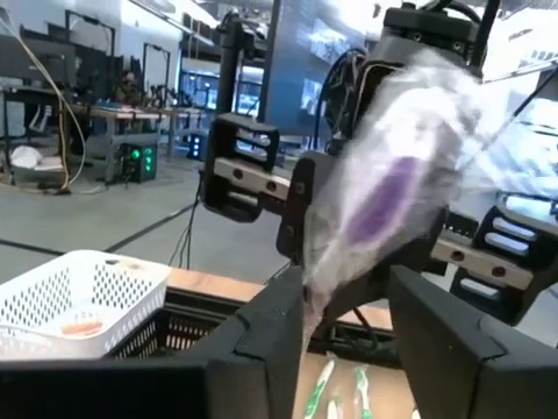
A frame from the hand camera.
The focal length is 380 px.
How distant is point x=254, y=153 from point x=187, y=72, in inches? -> Best guess: 215.0 inches.
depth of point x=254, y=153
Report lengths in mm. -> Maybe 207 millimetres.
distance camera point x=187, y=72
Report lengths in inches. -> That's 205.1 inches.
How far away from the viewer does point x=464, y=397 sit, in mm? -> 62 millimetres from the camera.
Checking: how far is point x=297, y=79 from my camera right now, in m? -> Somewhere near 0.993 metres.
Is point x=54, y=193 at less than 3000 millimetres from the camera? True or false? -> false
